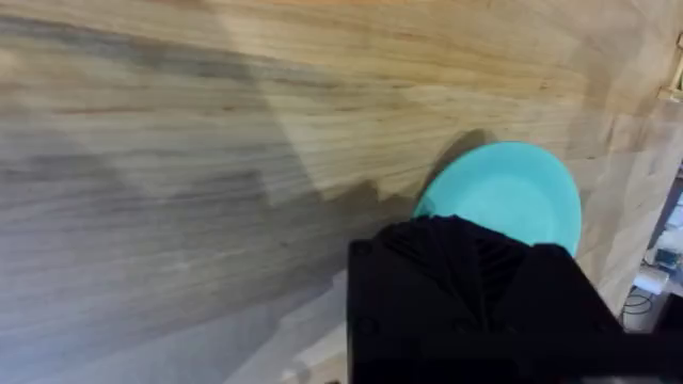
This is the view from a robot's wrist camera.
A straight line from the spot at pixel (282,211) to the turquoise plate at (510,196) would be 14cm long.
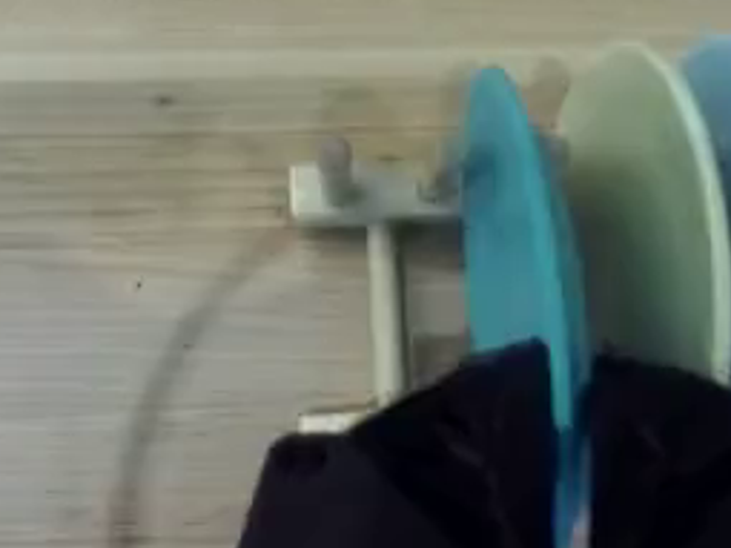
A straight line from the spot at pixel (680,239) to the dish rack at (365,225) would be 12cm long.
